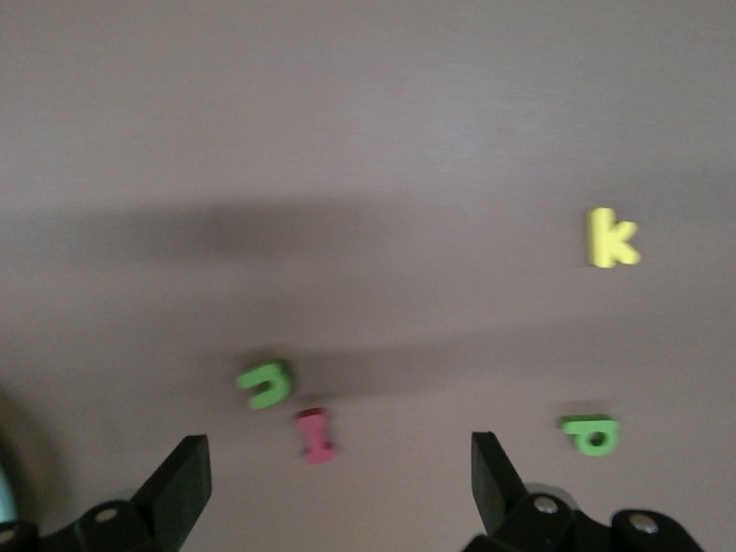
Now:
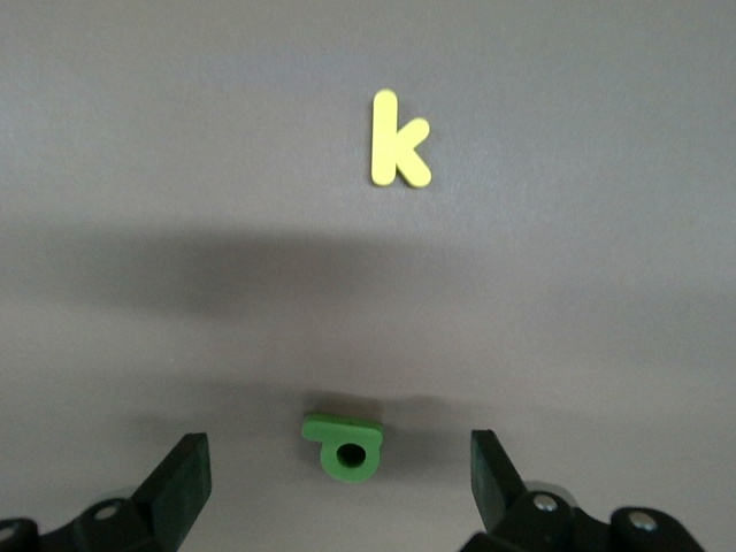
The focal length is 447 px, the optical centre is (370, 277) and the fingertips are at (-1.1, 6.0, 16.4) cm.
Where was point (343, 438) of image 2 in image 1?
[594, 429]
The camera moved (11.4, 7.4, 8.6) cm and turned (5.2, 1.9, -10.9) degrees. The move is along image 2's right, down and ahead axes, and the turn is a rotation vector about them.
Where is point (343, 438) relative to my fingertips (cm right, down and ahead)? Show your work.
Same point in image 1: (594, 429)
Lens distortion: small
Corrected for the turn = (594, 429) rotated by (-5.2, -1.9, 10.9) degrees = (547, 513)
Disparity in x = 547 − 343 = 204 px
Pixels from centre = 547 − 370 = 177 px
Depth = (focal length × move right − pixels from centre × move ahead) / disparity = (447 × 11.4 − 177 × 8.6) / 204 = (5095.8 − 1522.2) / 204 = 3573.6 / 204 = 17.5 cm
Right of the camera = (x − centre x) × depth / focal length = (343 − 370) × 17.5 / 447 = -1.1 cm
Down from the camera = (y − centre y) × depth / focal length = (438 − 277) × 17.5 / 447 = 6.3 cm
From the fingertips = (right, down, depth) − fingertips = (-1.1, 6.3, 17.5) − (-1.1, 6.0, 16.4) = (0.0, 0.3, 1.1) cm
Between the fingers? maybe
